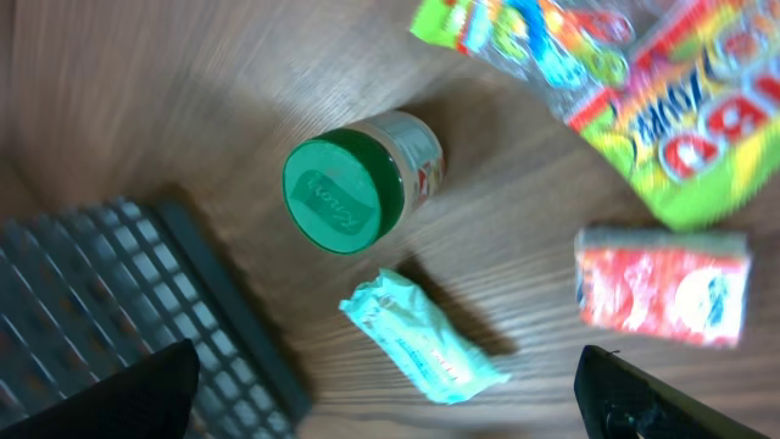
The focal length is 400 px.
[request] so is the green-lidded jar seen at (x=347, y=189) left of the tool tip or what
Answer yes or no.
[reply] Yes.
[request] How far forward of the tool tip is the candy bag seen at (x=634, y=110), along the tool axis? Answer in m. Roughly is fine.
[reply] Still 0.12 meters.
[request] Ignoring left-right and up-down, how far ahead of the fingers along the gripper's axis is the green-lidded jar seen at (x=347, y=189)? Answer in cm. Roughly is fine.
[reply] 12 centimeters.
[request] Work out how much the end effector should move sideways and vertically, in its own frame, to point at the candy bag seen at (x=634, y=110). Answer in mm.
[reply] Go 115 millimeters to the right and 41 millimeters up.
